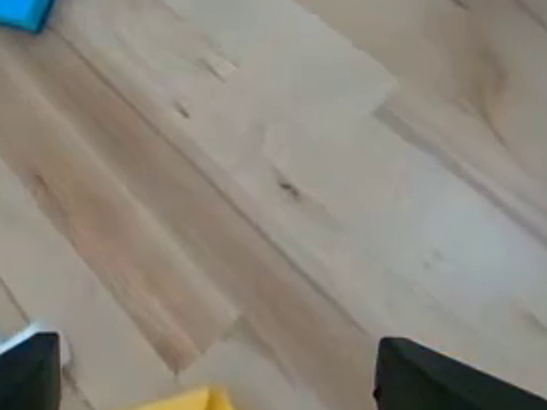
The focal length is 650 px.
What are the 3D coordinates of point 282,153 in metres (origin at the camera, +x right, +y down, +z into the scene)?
(0.003, -0.025, 0.335)

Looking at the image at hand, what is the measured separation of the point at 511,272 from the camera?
294mm

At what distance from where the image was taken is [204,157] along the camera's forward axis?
13.54 inches

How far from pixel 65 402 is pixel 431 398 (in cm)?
27.3

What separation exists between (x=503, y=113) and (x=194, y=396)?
188 millimetres

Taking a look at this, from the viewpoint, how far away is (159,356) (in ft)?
1.036

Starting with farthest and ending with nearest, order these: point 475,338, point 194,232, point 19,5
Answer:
point 19,5
point 194,232
point 475,338

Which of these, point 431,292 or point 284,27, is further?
point 284,27

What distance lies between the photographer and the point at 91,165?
1.179ft

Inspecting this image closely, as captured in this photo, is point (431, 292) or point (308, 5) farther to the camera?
point (308, 5)

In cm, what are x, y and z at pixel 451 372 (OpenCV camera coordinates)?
(2.4, 2.3, 9.2)

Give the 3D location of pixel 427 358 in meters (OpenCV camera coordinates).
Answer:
(0.021, 0.022, 0.097)

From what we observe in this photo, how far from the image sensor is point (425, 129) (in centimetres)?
32.2

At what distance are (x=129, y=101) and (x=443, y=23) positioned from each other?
165mm

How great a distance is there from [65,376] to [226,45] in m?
0.198

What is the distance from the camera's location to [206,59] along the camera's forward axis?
14.25 inches

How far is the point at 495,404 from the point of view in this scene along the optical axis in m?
0.082

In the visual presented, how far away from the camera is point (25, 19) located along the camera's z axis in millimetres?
382

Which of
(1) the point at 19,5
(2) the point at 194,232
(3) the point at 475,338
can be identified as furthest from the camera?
(1) the point at 19,5

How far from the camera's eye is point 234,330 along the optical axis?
12.28 inches

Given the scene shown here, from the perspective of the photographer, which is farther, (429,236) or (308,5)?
(308,5)

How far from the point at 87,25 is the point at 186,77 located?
8.0cm

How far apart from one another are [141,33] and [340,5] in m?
0.112
